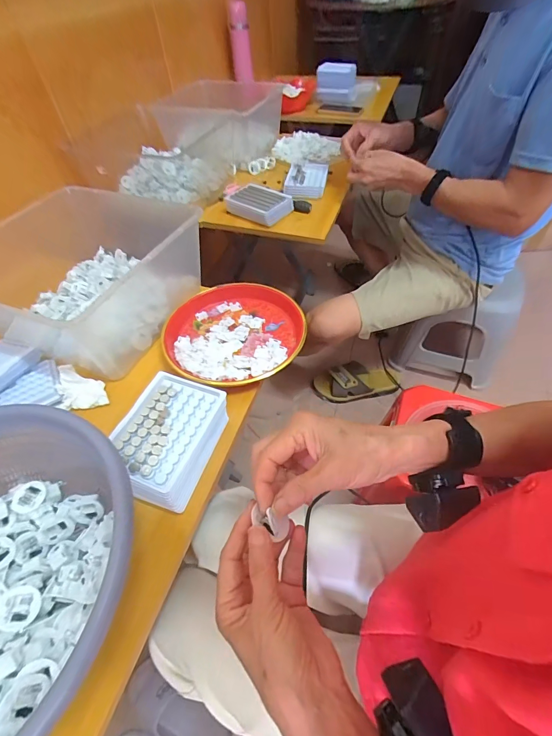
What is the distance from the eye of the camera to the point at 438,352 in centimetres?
101.1

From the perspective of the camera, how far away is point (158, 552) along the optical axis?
41.6cm

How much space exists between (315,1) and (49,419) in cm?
159.1

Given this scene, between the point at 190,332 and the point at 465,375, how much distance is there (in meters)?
0.84

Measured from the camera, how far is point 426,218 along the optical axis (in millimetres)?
769

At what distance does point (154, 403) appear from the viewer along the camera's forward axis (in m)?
0.40

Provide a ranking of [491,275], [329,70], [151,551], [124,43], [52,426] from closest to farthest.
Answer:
1. [52,426]
2. [151,551]
3. [491,275]
4. [124,43]
5. [329,70]

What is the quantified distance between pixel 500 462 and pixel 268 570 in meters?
0.23

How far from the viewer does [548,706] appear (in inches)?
5.25

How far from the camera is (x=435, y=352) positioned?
1014mm

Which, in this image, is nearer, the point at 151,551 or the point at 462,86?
the point at 151,551

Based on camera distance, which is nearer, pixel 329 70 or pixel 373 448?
pixel 373 448

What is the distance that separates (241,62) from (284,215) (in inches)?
30.61

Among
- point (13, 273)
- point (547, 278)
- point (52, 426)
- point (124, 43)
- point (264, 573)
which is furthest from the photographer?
point (547, 278)

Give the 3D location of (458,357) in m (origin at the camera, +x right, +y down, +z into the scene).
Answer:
(0.536, -0.030, 0.991)

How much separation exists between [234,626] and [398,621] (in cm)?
16.8

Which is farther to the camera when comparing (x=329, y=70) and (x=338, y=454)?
(x=329, y=70)

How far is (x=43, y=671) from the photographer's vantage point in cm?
26.4

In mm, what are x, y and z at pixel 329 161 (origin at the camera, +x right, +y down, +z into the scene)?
(147, -566, 926)

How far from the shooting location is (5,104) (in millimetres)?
638

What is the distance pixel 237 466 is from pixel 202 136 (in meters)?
0.85

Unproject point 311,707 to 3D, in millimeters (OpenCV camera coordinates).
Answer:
(21, 196, 194)

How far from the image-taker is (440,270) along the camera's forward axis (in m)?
0.79
